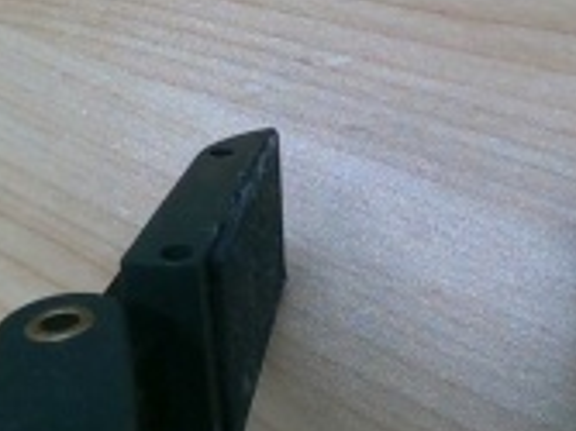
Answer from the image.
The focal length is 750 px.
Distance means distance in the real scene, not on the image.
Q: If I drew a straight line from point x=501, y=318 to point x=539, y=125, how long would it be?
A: 3.3cm.
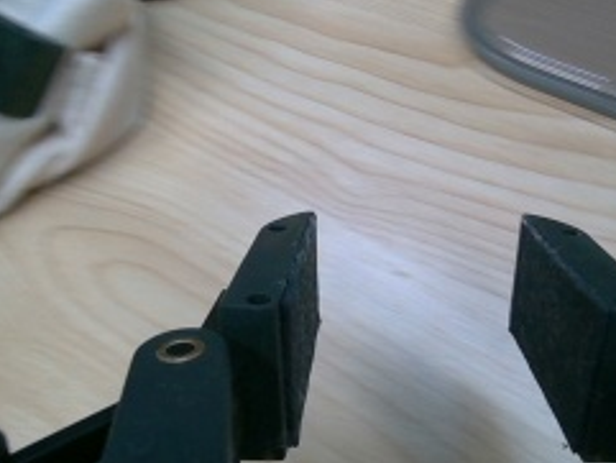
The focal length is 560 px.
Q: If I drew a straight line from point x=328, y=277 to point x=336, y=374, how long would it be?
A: 2.6cm.
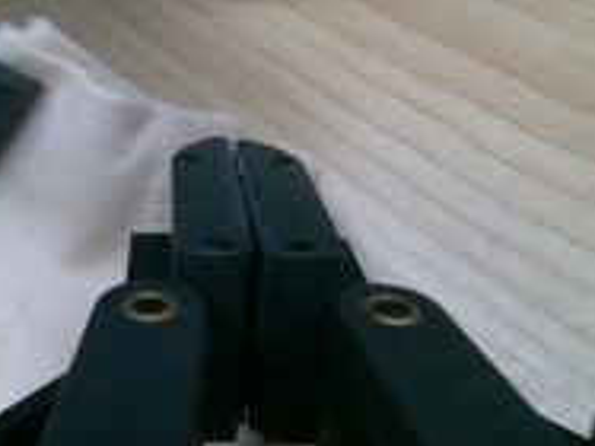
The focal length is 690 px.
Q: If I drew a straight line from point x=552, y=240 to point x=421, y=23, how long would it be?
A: 5.8cm.
